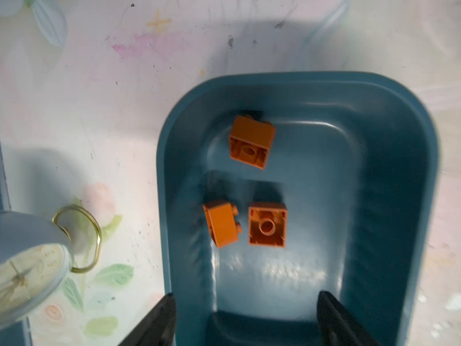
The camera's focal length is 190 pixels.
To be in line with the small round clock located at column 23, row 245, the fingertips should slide 7.4 in to the left.
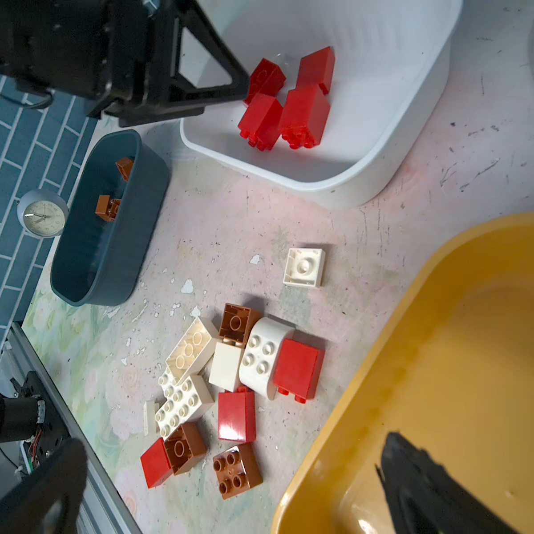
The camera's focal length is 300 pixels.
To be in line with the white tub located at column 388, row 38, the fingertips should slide 5.8 in to the right.
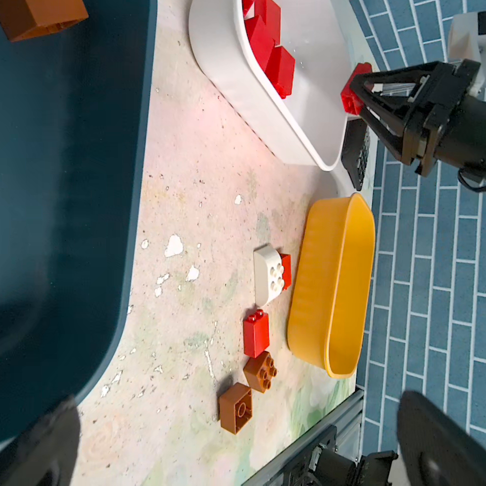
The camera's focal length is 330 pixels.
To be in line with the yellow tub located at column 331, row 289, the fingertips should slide 5.0 in to the right.
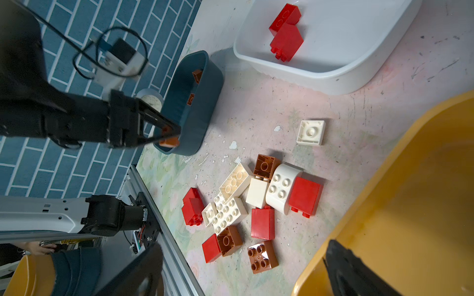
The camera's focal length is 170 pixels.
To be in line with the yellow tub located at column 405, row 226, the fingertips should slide 6.3 in to the right.
